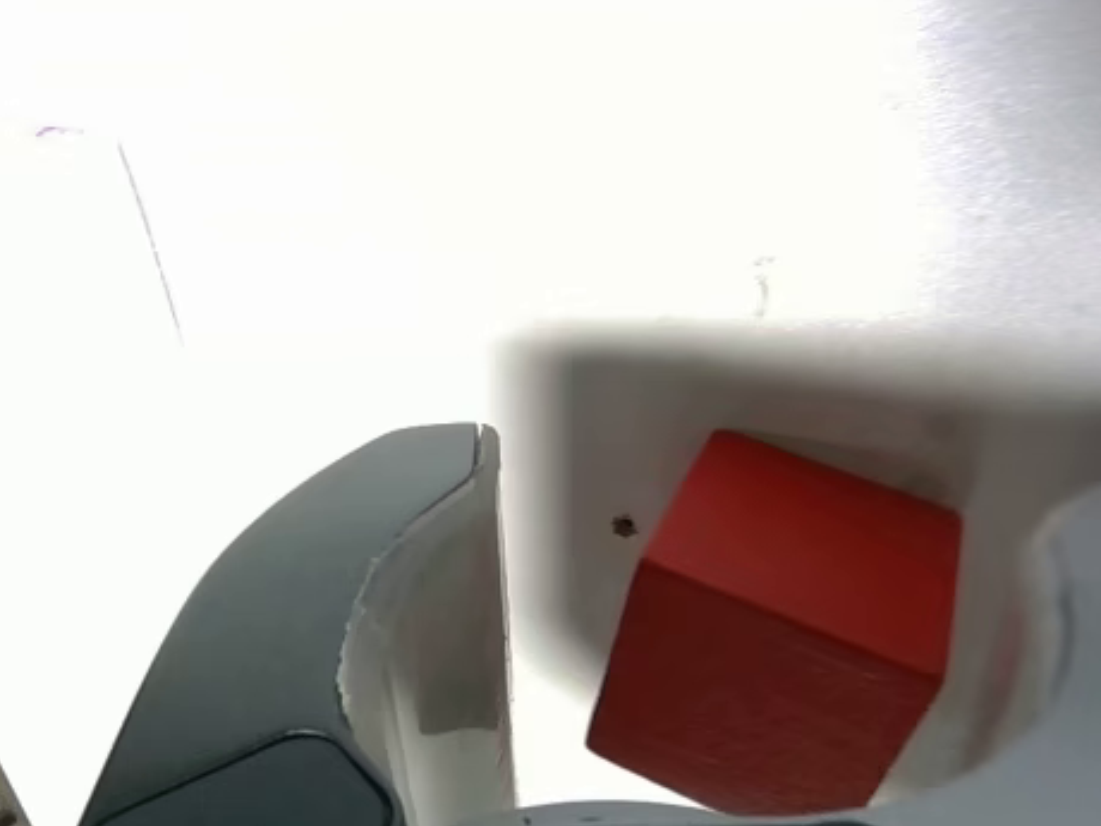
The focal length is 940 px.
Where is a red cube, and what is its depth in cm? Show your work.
Position in the image: (779, 650)
Edges: (631, 586), (935, 695)
Span in the image = sqrt((935 - 631)^2 + (695 - 586)^2) = 323 px
True span: about 4.0 cm
Distance from the camera = focal length * true span / span in the image = 940 * 4.0 / 323 = 11.6 cm
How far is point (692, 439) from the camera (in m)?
0.157
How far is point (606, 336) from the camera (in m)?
0.154
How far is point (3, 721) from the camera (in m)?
0.340
